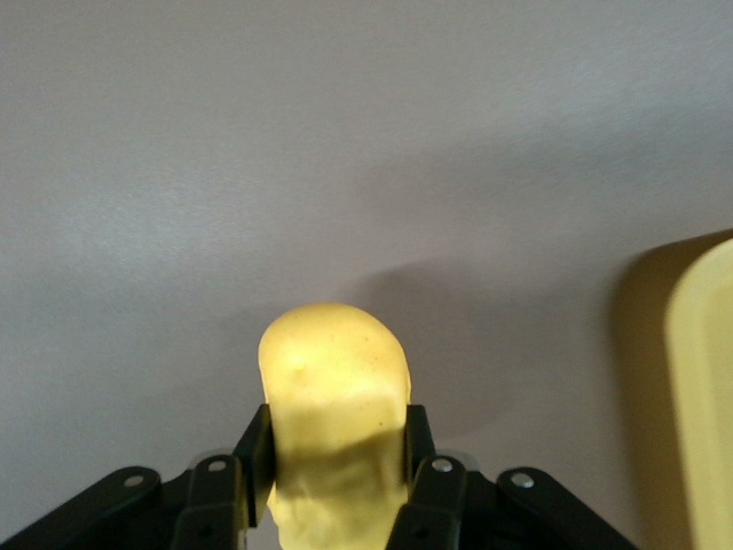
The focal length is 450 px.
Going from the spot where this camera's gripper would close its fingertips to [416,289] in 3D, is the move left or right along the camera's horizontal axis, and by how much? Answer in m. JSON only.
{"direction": "right", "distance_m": 0.033}

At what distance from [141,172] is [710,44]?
0.884 ft

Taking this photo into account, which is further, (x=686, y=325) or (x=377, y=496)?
(x=686, y=325)

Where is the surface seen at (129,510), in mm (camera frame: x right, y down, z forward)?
(-55, 53, 101)

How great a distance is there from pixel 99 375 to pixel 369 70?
0.692 feet

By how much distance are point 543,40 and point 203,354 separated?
0.736ft

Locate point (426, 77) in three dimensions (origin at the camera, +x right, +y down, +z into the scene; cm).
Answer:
(2.6, -9.3, 20.4)

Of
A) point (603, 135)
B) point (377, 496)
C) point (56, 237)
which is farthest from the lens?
point (56, 237)

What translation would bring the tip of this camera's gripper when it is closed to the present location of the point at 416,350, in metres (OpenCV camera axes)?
(0.034, -0.026, 0.063)

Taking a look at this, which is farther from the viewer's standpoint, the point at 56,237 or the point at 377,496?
the point at 56,237

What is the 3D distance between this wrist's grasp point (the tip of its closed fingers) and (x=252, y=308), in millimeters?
93

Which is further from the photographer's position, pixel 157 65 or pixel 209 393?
pixel 209 393

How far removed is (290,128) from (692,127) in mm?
186

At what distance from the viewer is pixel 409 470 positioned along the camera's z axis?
0.431 feet

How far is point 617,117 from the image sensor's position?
20.2cm

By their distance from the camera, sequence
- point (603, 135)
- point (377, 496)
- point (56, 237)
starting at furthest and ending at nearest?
point (56, 237) → point (603, 135) → point (377, 496)

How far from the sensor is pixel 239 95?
210mm

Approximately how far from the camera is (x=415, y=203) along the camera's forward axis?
21.4 centimetres

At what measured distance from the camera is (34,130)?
217mm

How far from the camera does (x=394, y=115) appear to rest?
20.8 centimetres

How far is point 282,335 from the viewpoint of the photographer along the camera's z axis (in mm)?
145

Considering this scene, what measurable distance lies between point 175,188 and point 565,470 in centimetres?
24.8

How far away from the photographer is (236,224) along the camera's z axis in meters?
0.22

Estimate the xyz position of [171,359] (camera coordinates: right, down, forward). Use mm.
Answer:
(-105, 42, 234)

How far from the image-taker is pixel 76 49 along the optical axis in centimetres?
21.0

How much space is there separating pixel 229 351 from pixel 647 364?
21.3cm

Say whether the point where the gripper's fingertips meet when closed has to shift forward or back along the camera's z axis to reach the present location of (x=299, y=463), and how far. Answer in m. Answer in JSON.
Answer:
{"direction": "back", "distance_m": 0.028}
